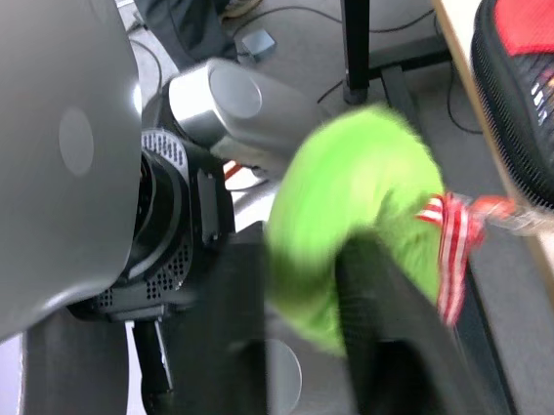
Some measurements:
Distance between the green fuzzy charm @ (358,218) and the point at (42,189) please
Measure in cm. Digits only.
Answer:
7.7
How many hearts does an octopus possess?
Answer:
An octopus possesses three hearts.
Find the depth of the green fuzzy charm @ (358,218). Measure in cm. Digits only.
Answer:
8.7
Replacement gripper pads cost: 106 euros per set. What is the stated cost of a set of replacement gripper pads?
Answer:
A set of replacement gripper pads costs 106 euros.
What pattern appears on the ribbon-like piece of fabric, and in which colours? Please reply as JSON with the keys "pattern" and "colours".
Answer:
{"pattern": "stripes", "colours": ["red", "white"]}
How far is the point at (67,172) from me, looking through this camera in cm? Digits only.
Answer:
10.0
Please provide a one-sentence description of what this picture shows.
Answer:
A blurred, bright green soft object is seen near dark gripper fingers, with grey and black robot arm parts on the left and the edge of a table on the right.
